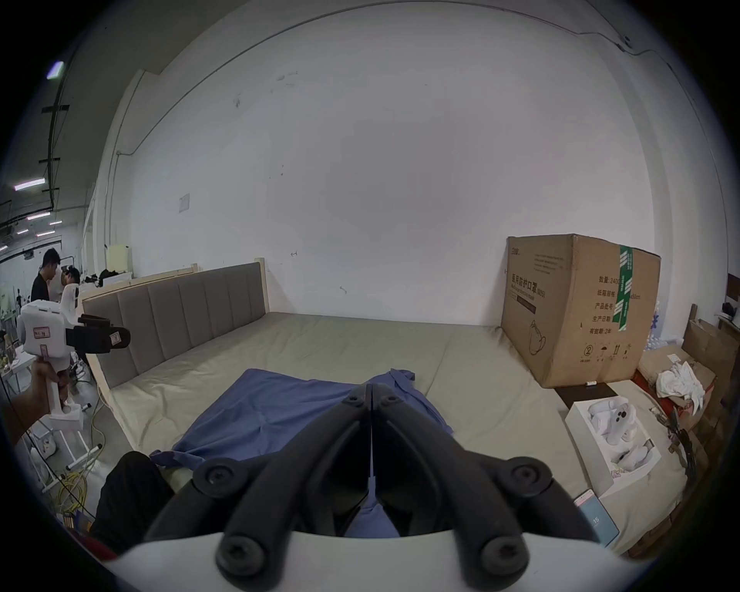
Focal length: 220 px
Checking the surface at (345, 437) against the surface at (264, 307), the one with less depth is the surface at (345, 437).
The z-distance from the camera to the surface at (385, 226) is 1.15 m.
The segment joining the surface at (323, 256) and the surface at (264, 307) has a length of 0.56 m.
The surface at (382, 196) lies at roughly 1.12 m from the camera.
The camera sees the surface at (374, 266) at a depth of 1.21 m.
